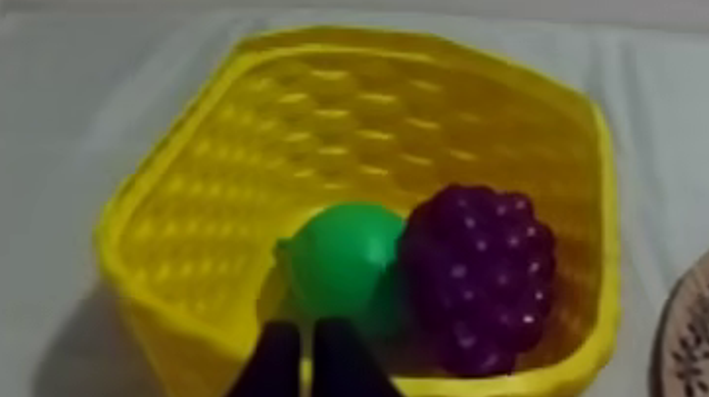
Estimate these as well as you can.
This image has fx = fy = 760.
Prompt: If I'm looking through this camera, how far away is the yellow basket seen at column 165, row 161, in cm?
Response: It's roughly 31.4 centimetres from the lens.

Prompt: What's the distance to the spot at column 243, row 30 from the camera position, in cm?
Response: I'd say 62.4 centimetres.

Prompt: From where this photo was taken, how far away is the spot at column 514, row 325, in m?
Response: Close to 0.294 metres.

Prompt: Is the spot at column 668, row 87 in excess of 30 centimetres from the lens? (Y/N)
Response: Y

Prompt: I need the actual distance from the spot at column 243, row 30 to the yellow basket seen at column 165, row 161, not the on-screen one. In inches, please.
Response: My estimate is 13.2 inches.

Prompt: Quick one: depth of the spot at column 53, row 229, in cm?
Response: Around 42.5 centimetres.

